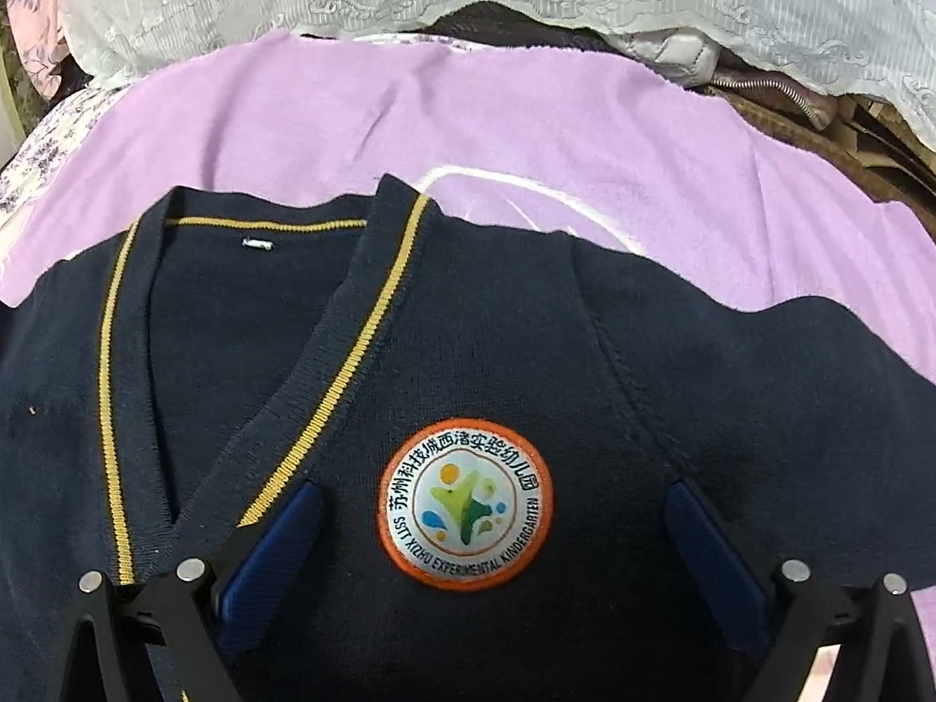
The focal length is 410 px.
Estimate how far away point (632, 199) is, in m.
0.183
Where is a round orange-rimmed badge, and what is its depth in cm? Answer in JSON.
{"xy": [463, 510], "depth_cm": 11.1}
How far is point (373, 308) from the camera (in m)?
0.146
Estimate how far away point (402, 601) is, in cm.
9.8
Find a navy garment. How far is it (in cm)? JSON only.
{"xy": [580, 678], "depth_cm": 8.8}
